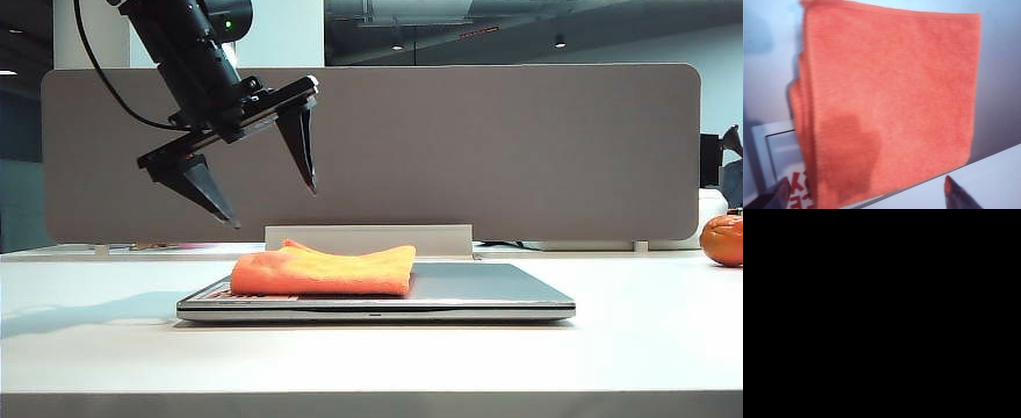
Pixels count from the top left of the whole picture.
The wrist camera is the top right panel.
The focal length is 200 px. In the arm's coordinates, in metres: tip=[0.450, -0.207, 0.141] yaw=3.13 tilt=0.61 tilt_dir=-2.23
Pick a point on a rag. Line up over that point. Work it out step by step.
Rag: pixel (890, 100)
Where the gripper would land: (845, 155)
Offset right in the picture ≈ 0.039 m
Offset up in the picture ≈ 0.040 m
Picture right, in the arm's axes = (cos(yaw), sin(yaw)) = (cos(3.13), sin(3.13)) = (-1.000, 0.012)
Picture up, in the arm's axes = (-sin(yaw), cos(yaw)) = (-0.012, -1.000)
Move = offset right * picture right + offset up * picture up = 0.039 * (-1.000, 0.012) + 0.040 * (-0.012, -1.000) = (-0.039, -0.040) m
Target = tip + move = (0.450, -0.207) + (-0.039, -0.040) = (0.411, -0.247) m
Length of the move = sqrt((-0.039)^2 + (-0.040)^2) = 0.056 m
Lined up already (within 0.02 m)? 0.056 >= 0.02, so no
